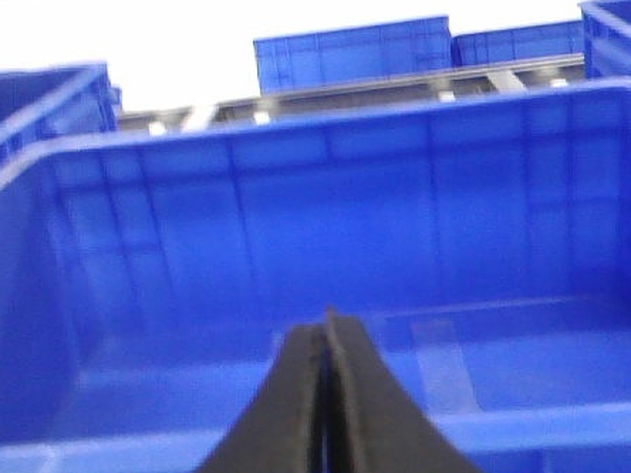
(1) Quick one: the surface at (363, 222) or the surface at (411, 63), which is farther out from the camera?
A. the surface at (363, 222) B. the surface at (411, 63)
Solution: B.
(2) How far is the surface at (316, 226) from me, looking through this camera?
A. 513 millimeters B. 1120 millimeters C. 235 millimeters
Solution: A.
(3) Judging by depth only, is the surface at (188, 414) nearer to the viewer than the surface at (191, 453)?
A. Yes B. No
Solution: B.
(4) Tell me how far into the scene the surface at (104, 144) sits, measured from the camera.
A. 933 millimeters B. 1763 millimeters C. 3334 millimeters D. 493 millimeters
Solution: D.
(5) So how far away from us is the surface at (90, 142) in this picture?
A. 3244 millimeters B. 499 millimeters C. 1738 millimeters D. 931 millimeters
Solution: B.
